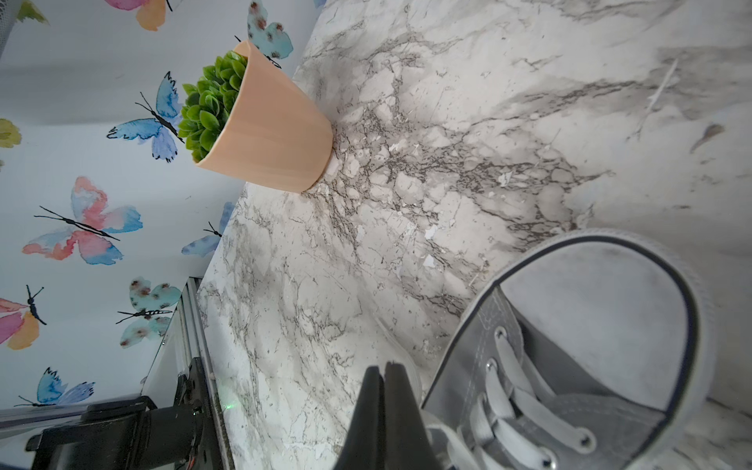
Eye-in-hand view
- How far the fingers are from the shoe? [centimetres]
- 8.2 cm.
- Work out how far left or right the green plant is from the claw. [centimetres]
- Left: 17.9 cm.
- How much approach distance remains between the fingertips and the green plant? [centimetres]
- 24.8 cm.
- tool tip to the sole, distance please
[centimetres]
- 12.1 cm.
